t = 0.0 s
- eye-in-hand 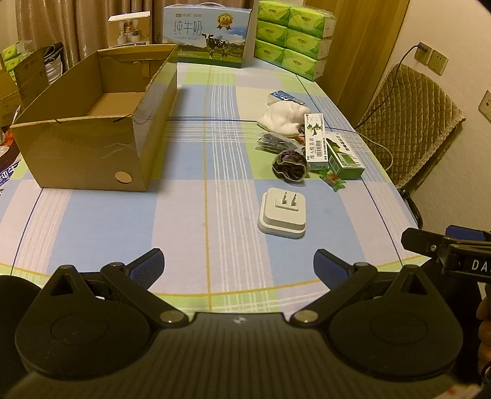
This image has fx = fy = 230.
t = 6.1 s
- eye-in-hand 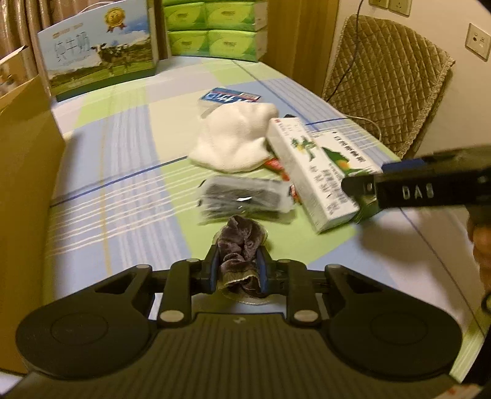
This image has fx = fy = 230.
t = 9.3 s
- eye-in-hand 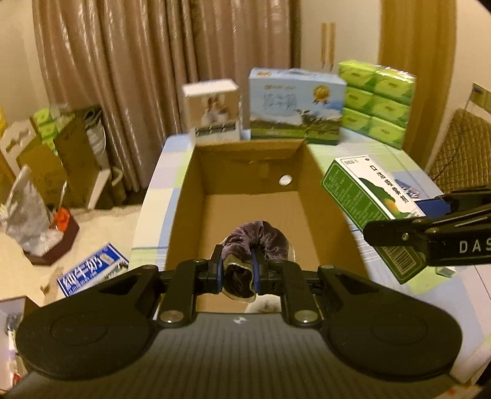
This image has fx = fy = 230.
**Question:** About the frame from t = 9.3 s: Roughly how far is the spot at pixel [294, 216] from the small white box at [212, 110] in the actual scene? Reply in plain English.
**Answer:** Looks like 12.9in.

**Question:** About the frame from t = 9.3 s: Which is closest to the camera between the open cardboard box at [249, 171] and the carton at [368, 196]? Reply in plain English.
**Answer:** The carton, it seems.

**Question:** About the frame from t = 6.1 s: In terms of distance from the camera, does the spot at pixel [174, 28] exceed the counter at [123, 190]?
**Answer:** Yes

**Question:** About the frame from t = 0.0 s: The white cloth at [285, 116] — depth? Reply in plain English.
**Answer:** Depth: 17.6in.

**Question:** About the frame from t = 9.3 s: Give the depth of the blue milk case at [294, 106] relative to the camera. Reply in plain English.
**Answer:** The depth is 23.4in.

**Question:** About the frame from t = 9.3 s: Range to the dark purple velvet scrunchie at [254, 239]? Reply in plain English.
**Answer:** Looks like 5.7in.

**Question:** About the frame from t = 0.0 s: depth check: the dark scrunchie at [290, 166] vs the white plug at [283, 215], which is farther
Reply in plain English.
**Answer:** The dark scrunchie is farther.

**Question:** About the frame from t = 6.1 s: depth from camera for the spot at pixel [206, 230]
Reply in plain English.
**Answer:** It's 8.0in away.

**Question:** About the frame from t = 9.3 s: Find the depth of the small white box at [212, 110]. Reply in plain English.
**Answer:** The camera is 21.6in from the small white box at [212, 110].

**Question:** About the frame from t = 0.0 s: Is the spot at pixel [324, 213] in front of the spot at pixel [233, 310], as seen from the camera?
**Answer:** No

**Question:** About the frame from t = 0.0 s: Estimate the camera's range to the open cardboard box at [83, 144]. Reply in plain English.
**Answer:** The open cardboard box at [83, 144] sits about 9.2in away.

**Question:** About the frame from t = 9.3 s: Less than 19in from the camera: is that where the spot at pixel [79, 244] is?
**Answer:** No

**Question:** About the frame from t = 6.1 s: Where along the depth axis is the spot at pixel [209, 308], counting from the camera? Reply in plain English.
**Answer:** 6.1in from the camera.

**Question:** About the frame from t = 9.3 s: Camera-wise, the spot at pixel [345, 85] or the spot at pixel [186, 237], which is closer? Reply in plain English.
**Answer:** Going with the spot at pixel [186, 237].

